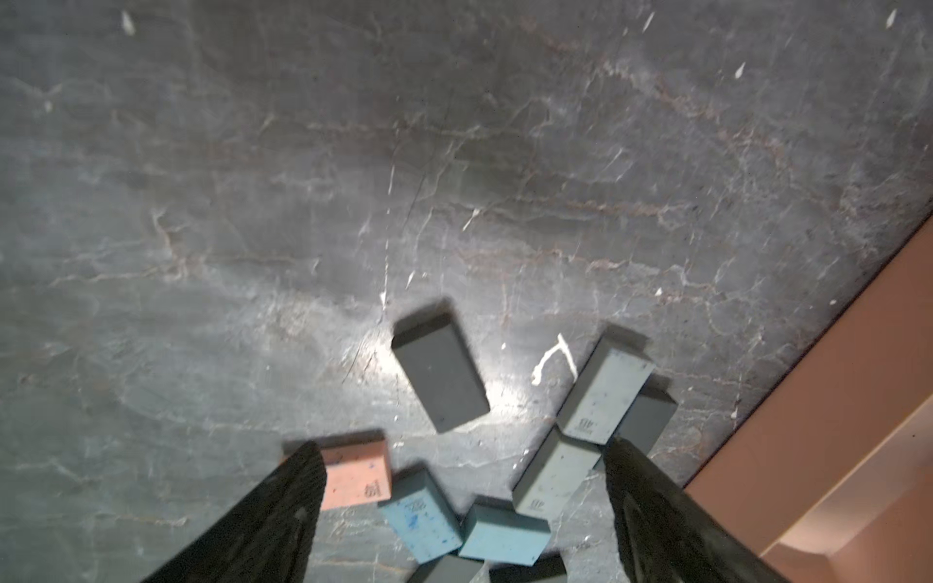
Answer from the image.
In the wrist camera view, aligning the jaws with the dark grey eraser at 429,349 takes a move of 1.3 cm left and 1.1 cm up.
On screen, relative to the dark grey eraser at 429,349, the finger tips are lower.
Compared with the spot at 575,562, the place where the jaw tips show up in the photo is higher.
